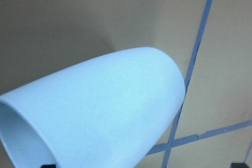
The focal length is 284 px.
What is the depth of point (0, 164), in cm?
17.1
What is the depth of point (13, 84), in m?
0.161
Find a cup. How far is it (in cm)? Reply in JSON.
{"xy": [104, 137], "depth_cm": 14.3}
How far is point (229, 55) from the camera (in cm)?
35.7
